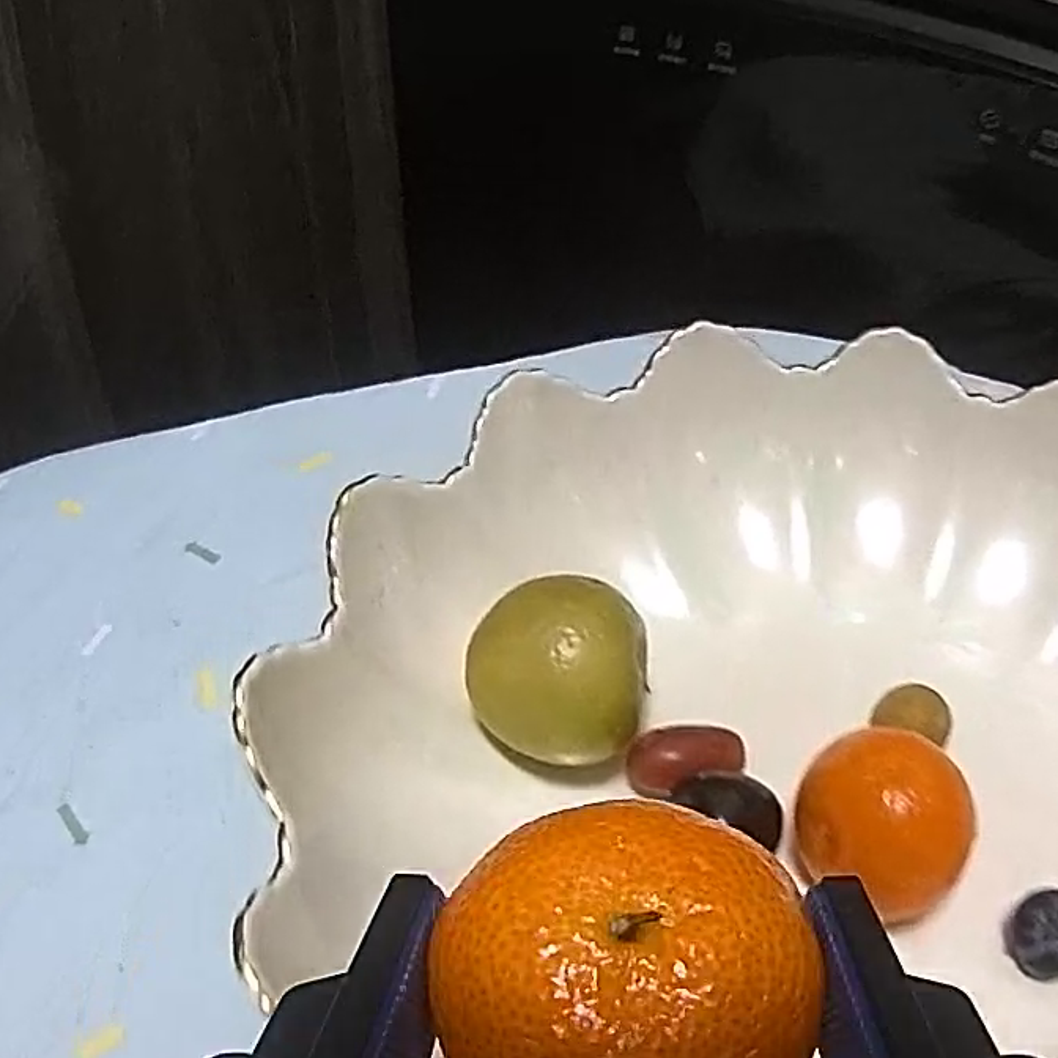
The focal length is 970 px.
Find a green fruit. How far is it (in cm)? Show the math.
Position in the image: (558, 669)
Opposite edges: (556, 573), (556, 772)
Size in pixels = 772 - 573 = 199 px
Real size: about 5.0 cm
Distance from the camera = focal length * real size / size in pixels = 970 * 5.0 / 199 = 24.4 cm
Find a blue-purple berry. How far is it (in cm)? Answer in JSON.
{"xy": [1049, 932], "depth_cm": 20.7}
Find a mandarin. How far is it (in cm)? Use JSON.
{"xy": [628, 984], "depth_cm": 9.0}
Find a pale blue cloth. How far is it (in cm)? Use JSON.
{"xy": [7, 717], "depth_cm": 26.6}
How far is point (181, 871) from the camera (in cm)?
23.7
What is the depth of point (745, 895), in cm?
10.1
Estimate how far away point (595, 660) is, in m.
0.229
